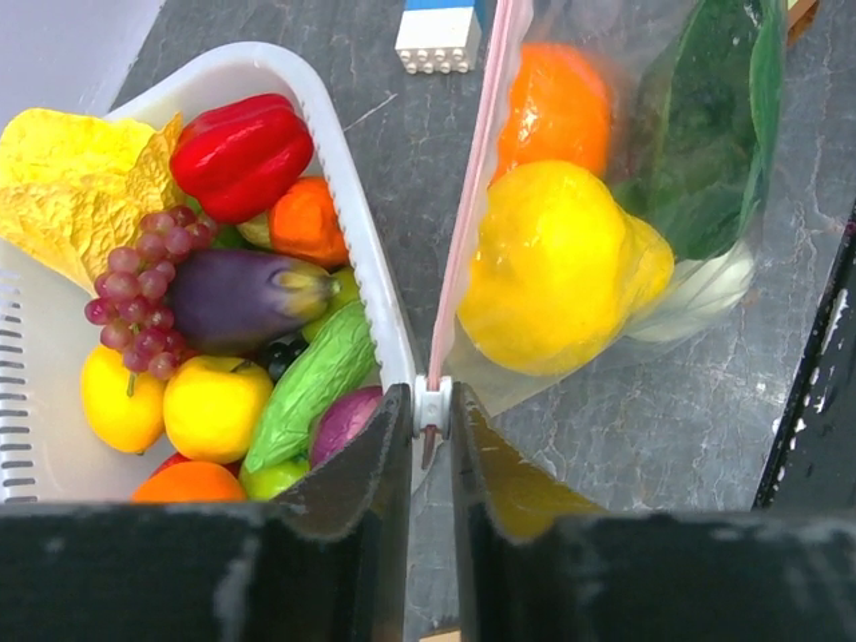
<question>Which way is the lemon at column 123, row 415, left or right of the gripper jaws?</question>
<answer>That's left.</answer>
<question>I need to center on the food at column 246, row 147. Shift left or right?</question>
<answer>Left, as far as I can tell.</answer>
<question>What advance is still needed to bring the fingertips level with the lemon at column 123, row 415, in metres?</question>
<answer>0.126 metres.</answer>
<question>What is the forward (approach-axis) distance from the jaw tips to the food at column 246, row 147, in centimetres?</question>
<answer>24.7 centimetres from the fingertips.</answer>
